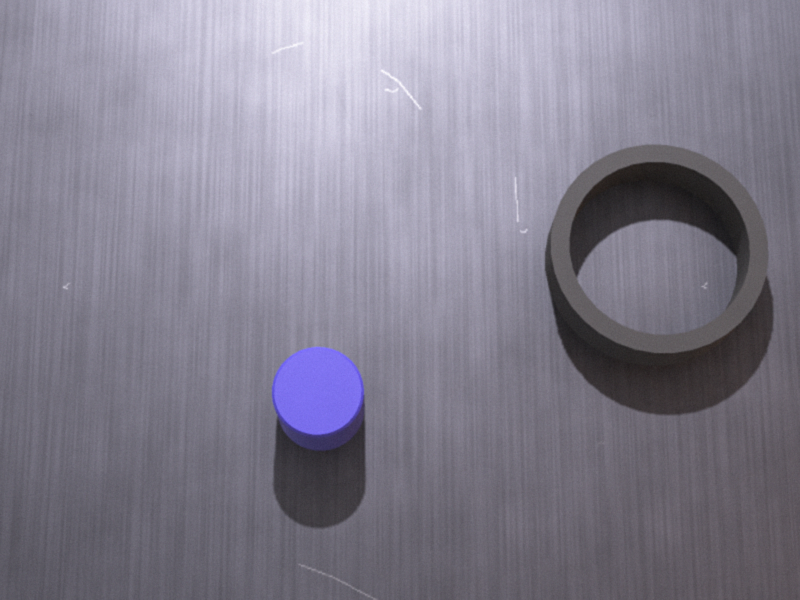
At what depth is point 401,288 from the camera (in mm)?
657

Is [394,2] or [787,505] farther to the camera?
[394,2]

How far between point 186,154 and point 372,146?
0.08 meters

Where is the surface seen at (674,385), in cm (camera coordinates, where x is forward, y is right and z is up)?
(64.8, 11.7, -3.6)

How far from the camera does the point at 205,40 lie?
0.69 meters

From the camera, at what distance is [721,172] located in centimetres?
64.7

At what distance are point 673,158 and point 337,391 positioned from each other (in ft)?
0.58

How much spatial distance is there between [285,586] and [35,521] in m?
0.11

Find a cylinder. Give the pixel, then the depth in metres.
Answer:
(319, 398), 0.609 metres

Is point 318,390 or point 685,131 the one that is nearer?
point 318,390

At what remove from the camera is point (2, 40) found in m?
0.69

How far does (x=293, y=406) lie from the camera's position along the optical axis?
1.996 feet

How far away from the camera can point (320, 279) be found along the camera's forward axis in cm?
65.8

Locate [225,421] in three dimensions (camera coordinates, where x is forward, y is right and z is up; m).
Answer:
(0.641, -0.074, -0.051)

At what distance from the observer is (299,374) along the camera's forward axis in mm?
612

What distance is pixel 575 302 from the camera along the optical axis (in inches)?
24.87

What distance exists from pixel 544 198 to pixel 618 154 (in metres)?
0.04
